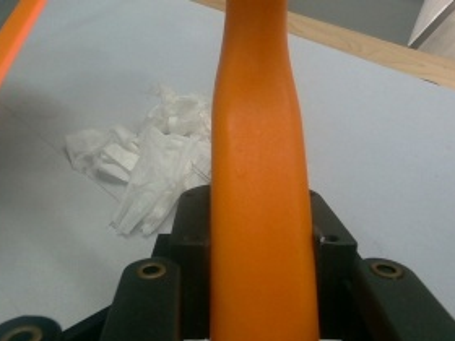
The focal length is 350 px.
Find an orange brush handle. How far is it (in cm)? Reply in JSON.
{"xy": [265, 322], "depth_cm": 7.1}
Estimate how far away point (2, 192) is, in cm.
26.5
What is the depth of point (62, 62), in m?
0.390
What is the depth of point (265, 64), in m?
0.094
